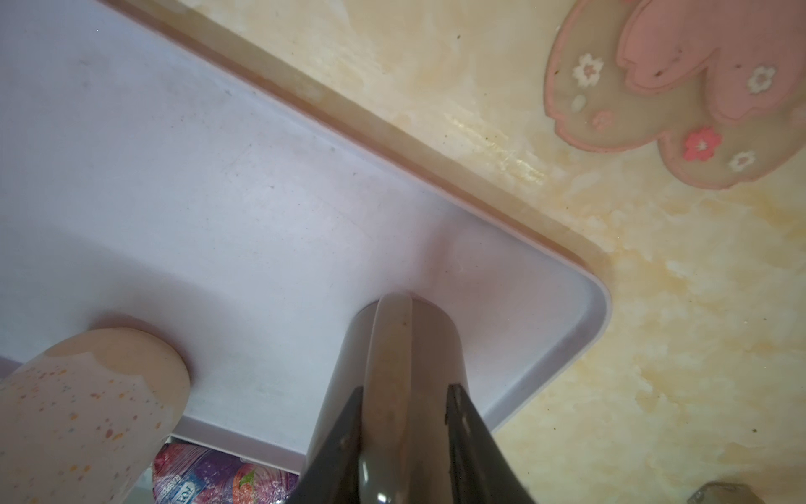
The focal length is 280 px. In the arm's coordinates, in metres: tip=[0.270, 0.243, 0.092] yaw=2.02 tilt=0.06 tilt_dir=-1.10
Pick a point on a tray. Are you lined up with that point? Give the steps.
Tray: at (200, 219)
Where the gripper would land: (412, 270)
Error right in the image: about -0.116 m
Error up in the image: about 0.028 m
Image right, in the arm's axes = (cos(yaw), sin(yaw)) = (cos(2.02), sin(2.02)) = (-0.434, 0.901)
Image up, in the arm's axes = (-sin(yaw), cos(yaw)) = (-0.901, -0.434)
Move = error right * image right + error up * image up = -0.116 * (-0.434, 0.901) + 0.028 * (-0.901, -0.434) = (0.025, -0.117) m
New position = tip + move = (0.270, 0.243) + (0.025, -0.117) = (0.295, 0.126) m
Distance to move = sqrt(0.025^2 + (-0.117)^2) = 0.120 m
Lined up (within 0.02 m)? 0.120 >= 0.02, so no
